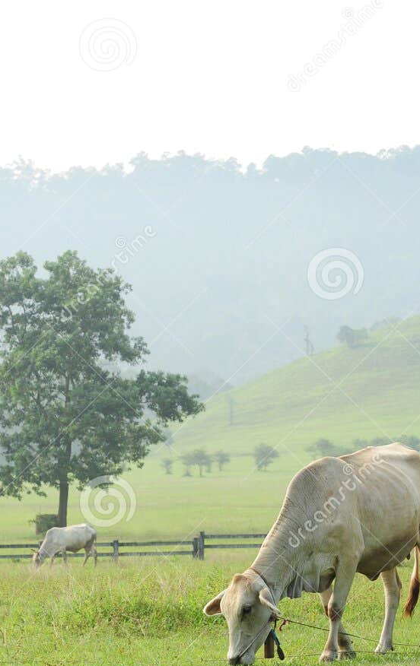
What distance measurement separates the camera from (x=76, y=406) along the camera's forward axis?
149 feet

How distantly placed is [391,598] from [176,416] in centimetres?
2991

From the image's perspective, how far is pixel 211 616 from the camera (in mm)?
18084

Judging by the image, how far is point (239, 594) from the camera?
14.1m

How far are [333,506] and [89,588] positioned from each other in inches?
290

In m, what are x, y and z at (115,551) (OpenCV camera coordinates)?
(-2.92, 6.73, 36.81)

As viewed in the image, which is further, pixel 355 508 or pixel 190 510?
pixel 190 510

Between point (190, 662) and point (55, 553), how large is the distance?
2404 cm

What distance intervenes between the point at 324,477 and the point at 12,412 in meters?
31.4

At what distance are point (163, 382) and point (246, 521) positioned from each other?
17284mm

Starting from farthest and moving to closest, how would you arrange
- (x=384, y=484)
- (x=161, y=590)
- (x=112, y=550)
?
(x=112, y=550) > (x=161, y=590) > (x=384, y=484)

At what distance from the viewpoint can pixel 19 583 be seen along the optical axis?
25.3 m

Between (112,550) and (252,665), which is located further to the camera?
(112,550)

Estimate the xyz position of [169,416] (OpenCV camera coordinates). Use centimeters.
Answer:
(-159, 326, 4700)

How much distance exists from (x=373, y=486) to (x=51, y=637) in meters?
5.21

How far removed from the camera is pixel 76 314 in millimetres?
47842

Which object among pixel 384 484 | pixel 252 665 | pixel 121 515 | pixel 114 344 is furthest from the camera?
pixel 121 515

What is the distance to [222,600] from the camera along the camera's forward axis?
47.0 feet

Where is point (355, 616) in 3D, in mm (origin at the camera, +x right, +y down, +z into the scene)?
(2413, 4706, 19712)

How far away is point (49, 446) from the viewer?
4489cm

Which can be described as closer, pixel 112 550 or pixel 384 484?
pixel 384 484

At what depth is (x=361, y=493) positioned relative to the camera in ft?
54.3

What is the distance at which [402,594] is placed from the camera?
2267 centimetres
